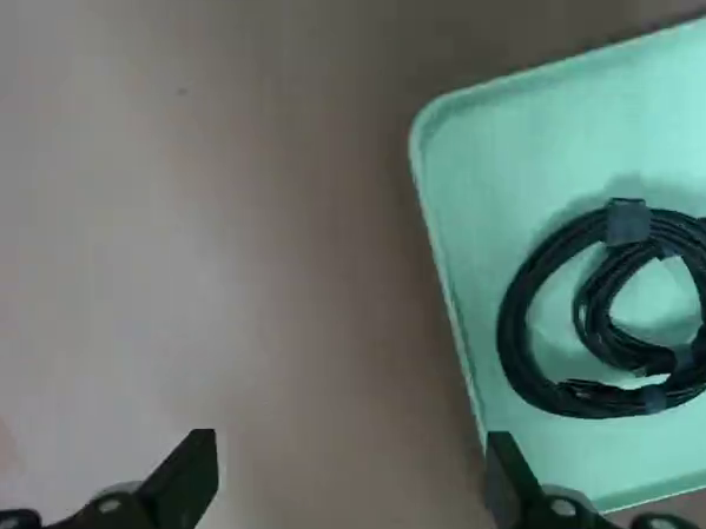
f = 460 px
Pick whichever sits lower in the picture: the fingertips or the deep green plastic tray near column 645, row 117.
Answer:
The fingertips.
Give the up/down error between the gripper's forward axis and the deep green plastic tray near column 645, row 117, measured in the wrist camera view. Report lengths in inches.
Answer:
5.8 inches up.
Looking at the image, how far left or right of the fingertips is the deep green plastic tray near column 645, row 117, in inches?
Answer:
7.4 inches to the right.
